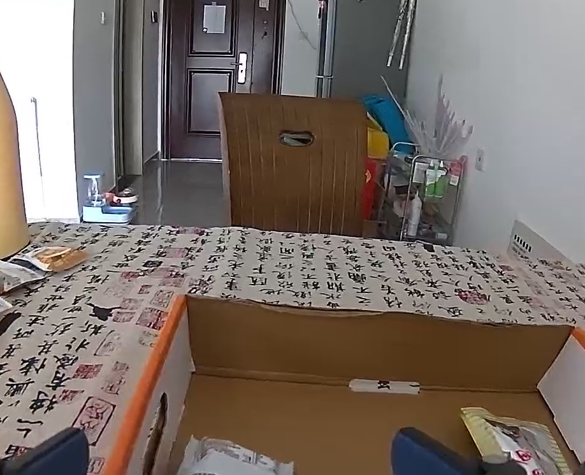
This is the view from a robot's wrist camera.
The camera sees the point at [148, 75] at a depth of 4.00 m.
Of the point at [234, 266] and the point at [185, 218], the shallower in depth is the point at [234, 266].
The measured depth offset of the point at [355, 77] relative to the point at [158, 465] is 2.71 m.
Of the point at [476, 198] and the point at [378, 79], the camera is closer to the point at [476, 198].
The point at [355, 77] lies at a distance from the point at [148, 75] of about 2.02 m.
